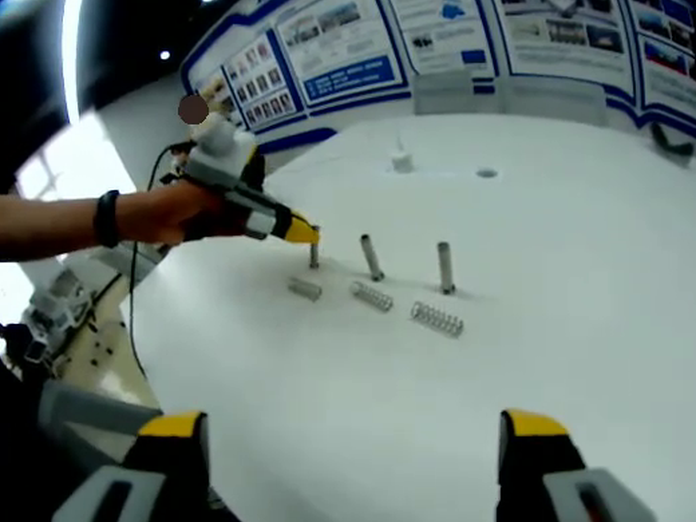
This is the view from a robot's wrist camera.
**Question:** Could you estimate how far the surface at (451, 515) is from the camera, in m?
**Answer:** 0.116 meters or so.

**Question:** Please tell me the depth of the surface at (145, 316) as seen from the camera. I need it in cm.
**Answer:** The camera is 45.5 centimeters from the surface at (145, 316).

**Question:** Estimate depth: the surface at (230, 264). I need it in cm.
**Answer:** It's 47.9 centimeters away.

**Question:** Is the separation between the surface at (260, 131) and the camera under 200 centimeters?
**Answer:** No

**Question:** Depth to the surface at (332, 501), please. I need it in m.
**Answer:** I'd say 0.147 meters.

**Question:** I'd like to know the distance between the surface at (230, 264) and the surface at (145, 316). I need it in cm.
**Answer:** Approximately 22.6 centimeters.

